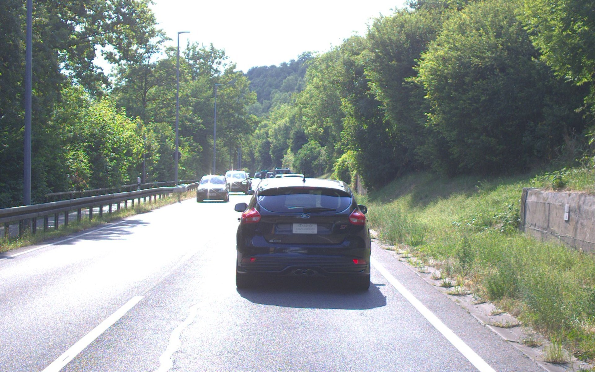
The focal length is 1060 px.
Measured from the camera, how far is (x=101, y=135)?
5424 centimetres

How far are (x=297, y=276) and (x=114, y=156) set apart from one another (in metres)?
41.6

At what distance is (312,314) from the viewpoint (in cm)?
1148

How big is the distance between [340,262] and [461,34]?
23143 millimetres

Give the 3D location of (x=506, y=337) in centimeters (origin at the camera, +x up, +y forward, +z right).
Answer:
(-147, 1011, 201)

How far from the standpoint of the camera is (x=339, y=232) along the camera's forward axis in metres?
13.2

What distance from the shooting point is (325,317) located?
37.0ft

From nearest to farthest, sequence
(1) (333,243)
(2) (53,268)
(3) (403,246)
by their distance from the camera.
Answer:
(1) (333,243)
(2) (53,268)
(3) (403,246)

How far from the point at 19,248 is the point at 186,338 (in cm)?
1289

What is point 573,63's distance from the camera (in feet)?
79.2

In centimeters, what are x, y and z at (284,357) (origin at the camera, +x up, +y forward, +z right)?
(-145, 880, -9)

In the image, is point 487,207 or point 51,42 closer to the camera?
point 487,207

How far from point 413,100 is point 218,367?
32892mm

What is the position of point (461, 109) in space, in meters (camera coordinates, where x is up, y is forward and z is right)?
(2.33, 34.17, 5.35)

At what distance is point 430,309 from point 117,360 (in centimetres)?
467

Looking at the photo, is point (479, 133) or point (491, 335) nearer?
point (491, 335)

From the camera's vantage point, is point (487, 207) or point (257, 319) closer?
point (257, 319)

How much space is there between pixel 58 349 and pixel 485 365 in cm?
360

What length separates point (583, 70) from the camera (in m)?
24.1

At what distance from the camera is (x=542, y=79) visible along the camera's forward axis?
29.6 meters

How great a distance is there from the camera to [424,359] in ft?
29.2

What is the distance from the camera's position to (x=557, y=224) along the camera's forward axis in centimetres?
1844

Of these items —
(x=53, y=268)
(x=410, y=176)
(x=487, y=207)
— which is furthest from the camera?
(x=410, y=176)
